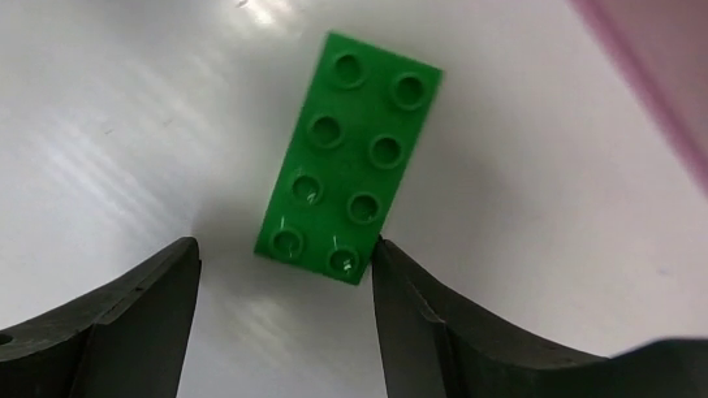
### 0.019 m of clearance, enough for the green lego at (371, 95)?
no

### distance camera the green lego at (371, 95)
~0.127 m

### What length does the green lego at (371, 95) have?
~0.060 m

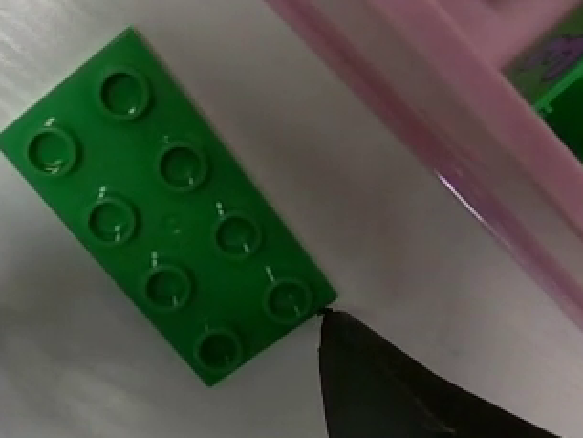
### distance camera the green lego at (115, 150)
~0.133 m

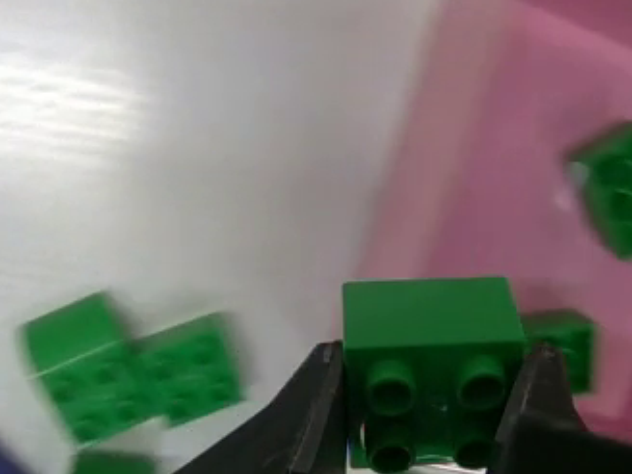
### distance camera the green brick at (81, 355)
~0.261 m

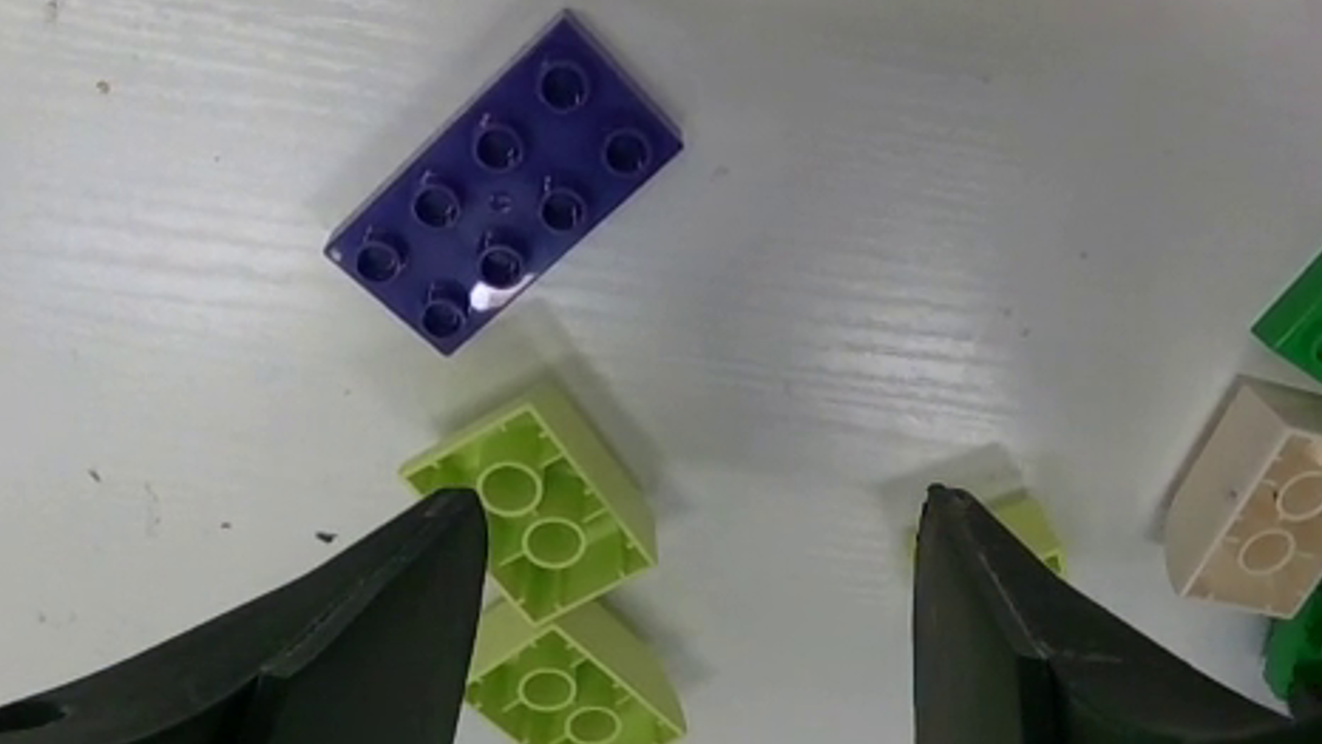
### distance camera the purple brick at (563, 137)
~0.200 m

